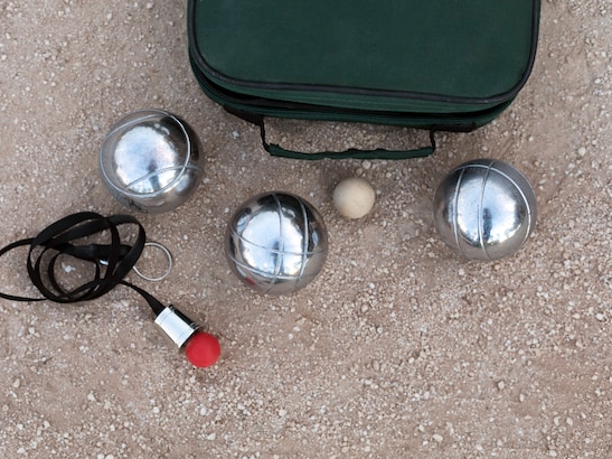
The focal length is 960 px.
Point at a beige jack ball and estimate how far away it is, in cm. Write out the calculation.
Position in the image: (354, 197)
Opposite edges: (332, 197), (375, 197)
Size in pixels = 375 - 332 = 43 px
Physical size ≈ 3.1 cm
Distance from the camera = focal length · physical size / size in pixels = 960 · 3.1 / 43 = 69.2 cm
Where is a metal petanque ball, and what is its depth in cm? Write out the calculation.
Position in the image: (485, 209)
Opposite edges: (433, 206), (536, 213)
Size in pixels = √((536 - 433)² + (213 - 206)²) = 103 px
Physical size ≈ 7.2 cm
Distance from the camera = focal length · physical size / size in pixels = 960 · 7.2 / 103 = 67.1 cm
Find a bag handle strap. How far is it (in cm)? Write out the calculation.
Position in the image: (335, 153)
Opposite edges: (225, 109), (431, 153)
Size in pixels = √((431 - 225)² + (153 - 109)²) = 211 px
Physical size ≈ 14.9 cm
Distance from the camera = focal length · physical size / size in pixels = 960 · 14.9 / 211 = 67.8 cm
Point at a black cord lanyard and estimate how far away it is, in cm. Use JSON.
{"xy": [93, 254], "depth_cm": 72.0}
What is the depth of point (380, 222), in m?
0.736
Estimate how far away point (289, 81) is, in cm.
65.1
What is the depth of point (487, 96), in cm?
65.5
